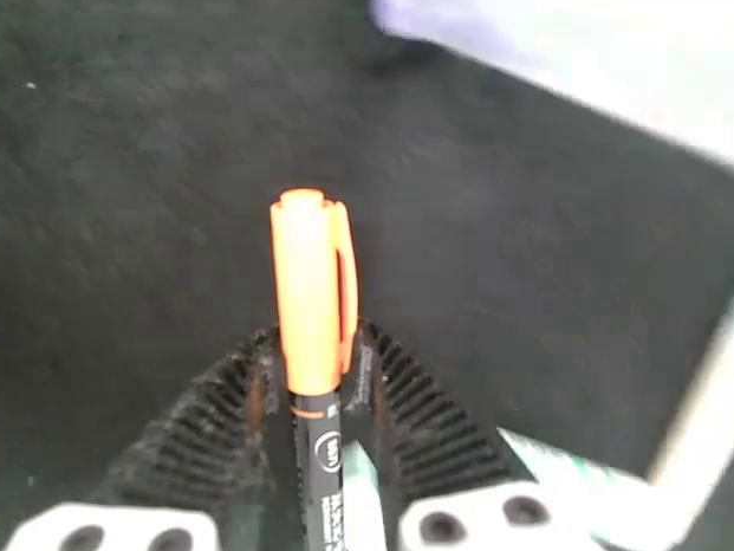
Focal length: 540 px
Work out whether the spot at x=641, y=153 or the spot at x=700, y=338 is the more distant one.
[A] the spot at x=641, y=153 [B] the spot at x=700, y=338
B
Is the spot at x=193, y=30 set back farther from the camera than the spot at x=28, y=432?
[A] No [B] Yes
A
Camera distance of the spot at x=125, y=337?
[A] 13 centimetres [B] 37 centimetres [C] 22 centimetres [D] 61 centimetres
A
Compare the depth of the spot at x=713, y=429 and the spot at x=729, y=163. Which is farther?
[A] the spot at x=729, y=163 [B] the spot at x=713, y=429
B
